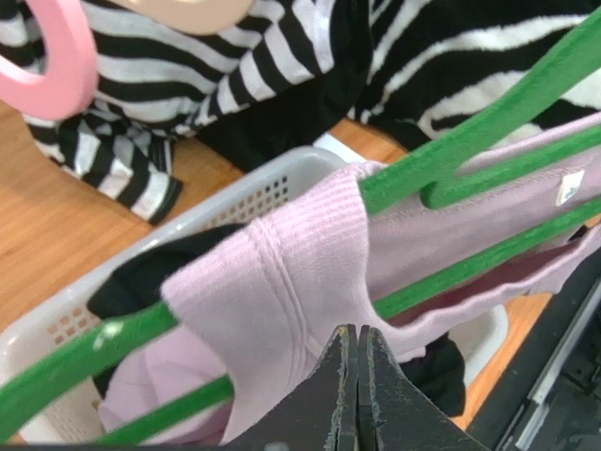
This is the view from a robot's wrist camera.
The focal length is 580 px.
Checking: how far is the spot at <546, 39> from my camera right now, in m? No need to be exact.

0.63 metres

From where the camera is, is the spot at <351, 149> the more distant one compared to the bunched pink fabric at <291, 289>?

Yes

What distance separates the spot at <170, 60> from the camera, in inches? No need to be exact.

22 inches

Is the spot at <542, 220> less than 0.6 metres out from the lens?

Yes

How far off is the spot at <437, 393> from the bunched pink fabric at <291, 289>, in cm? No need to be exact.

32 centimetres

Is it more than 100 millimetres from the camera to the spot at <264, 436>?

No

